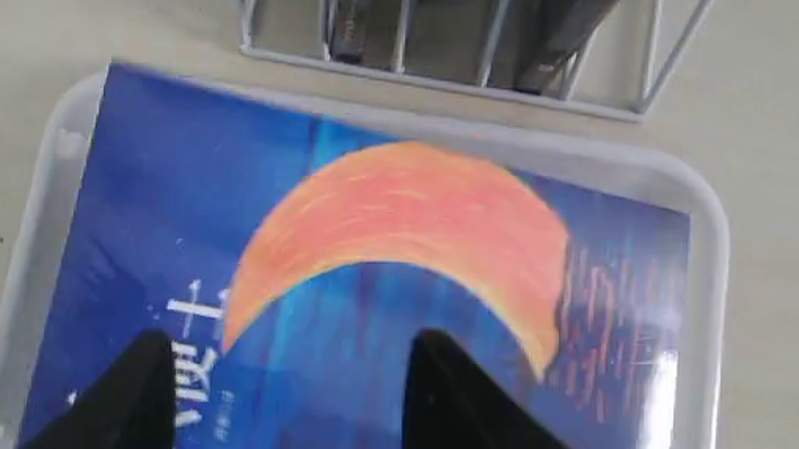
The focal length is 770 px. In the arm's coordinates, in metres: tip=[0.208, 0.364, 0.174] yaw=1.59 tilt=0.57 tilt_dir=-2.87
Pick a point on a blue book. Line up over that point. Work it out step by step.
Blue book: pixel (291, 244)
Spot straight below the gripper: (344, 363)
Error right in the picture ≈ -0.015 m
Error up in the picture ≈ 0.033 m
Picture right, in the arm's axes = (cos(yaw), sin(yaw)) = (cos(1.59), sin(1.59)) = (-0.019, 1.000)
Picture up, in the arm's axes = (-sin(yaw), cos(yaw)) = (-1.000, -0.019)
Move = error right · picture right + error up · picture up = -0.015 · (-0.019, 1.000) + 0.033 · (-1.000, -0.019) = (-0.033, -0.016) m
Goal = tip + move = (0.208, 0.364) + (-0.033, -0.016) = (0.175, 0.348) m
Length of the move = √((-0.033)² + (-0.016)²) = 0.037 m
Lined up before the move (within 0.02 m)? 0.037 ≥ 0.02, so no
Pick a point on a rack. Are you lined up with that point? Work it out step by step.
Rack: pixel (297, 0)
Spot straight below the gripper: (344, 363)
Error right in the picture ≈ -0.026 m
Error up in the picture ≈ 0.145 m
Picture right, in the arm's axes = (cos(yaw), sin(yaw)) = (cos(1.59), sin(1.59)) = (-0.019, 1.000)
Picture up, in the arm's axes = (-sin(yaw), cos(yaw)) = (-1.000, -0.019)
Move = error right · picture right + error up · picture up = -0.026 · (-0.019, 1.000) + 0.145 · (-1.000, -0.019) = (-0.145, -0.029) m
Goal = tip + move = (0.208, 0.364) + (-0.145, -0.029) = (0.063, 0.335) m
Length of the move = √((-0.145)² + (-0.029)²) = 0.148 m
Lined up (within 0.02 m)? 0.148 ≥ 0.02, so no
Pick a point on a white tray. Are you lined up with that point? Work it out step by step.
White tray: pixel (633, 173)
Spot straight below the gripper: (344, 363)
Error right in the picture ≈ 0.101 m
Error up in the picture ≈ 0.069 m
Picture right, in the arm's axes = (cos(yaw), sin(yaw)) = (cos(1.59), sin(1.59)) = (-0.019, 1.000)
Picture up, in the arm's axes = (-sin(yaw), cos(yaw)) = (-1.000, -0.019)
Move = error right · picture right + error up · picture up = 0.101 · (-0.019, 1.000) + 0.069 · (-1.000, -0.019) = (-0.071, 0.100) m
Goal = tip + move = (0.208, 0.364) + (-0.071, 0.100) = (0.137, 0.464) m
Length of the move = √((-0.071)² + 0.100²) = 0.123 m
Lined up (within 0.02 m)? 0.123 ≥ 0.02, so no
